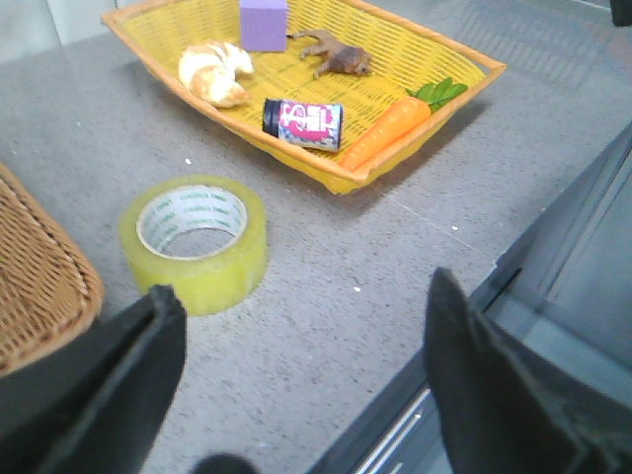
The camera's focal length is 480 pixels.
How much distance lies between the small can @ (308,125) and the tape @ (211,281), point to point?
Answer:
199 mm
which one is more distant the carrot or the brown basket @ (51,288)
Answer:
the carrot
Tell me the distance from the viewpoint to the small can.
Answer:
476 mm
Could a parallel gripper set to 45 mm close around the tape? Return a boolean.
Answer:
false
